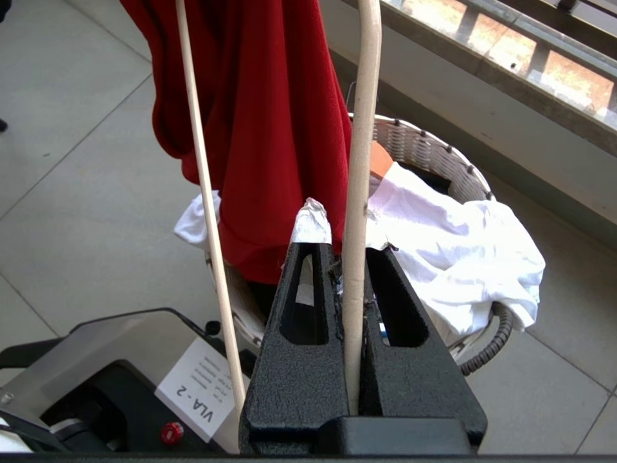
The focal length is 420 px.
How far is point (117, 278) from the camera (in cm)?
87.2
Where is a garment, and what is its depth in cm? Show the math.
Pixel: (471, 261)
Opposite edges: (385, 175), (533, 323)
Size in pixels = √((533 − 385)² + (323 − 175)²) = 209 px
Actual size ≈ 22.9 cm
Depth = focal length × actual size / size in pixels = 420 × 22.9 / 209 = 46.0 cm
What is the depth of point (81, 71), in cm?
105.8
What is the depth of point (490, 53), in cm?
64.2
